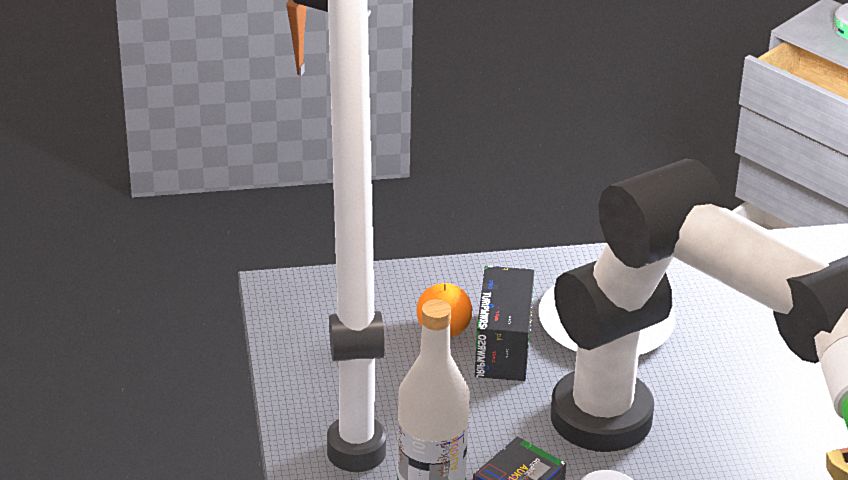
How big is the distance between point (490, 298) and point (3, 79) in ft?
6.935

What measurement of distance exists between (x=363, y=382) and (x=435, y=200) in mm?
1730

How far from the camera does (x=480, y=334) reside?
2.428 meters

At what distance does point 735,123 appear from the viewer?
4220 mm

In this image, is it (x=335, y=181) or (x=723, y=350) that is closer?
(x=335, y=181)

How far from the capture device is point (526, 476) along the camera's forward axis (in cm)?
229.0

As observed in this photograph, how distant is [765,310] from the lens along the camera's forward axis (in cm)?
258.6

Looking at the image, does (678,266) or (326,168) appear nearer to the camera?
(678,266)

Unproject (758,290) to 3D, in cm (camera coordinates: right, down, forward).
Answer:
(34.8, 5.2, 210.5)

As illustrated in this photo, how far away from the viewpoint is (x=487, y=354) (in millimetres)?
2445

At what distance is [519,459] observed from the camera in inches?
91.03

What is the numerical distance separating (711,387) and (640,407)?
0.129 metres

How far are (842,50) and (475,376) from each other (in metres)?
1.264

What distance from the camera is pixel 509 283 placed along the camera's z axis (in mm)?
2494

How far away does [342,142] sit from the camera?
2138 mm

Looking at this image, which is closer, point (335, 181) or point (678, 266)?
point (335, 181)

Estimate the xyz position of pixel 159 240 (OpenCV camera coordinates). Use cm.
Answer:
(-50.3, 0.1, 385.3)

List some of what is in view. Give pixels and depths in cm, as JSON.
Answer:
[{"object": "box", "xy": [504, 323], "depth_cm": 243.1}]
